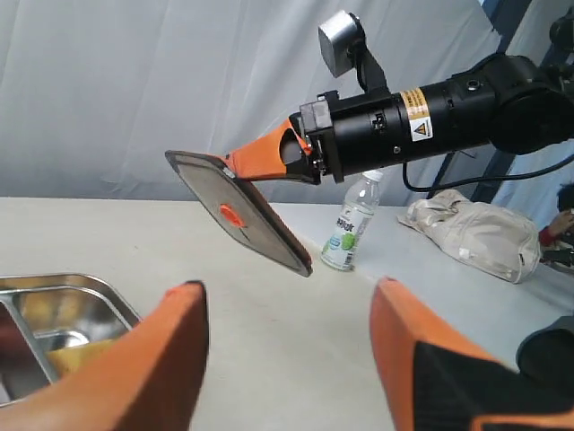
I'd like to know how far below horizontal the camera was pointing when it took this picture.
16 degrees
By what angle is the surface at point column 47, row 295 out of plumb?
5 degrees
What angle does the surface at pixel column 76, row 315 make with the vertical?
8 degrees
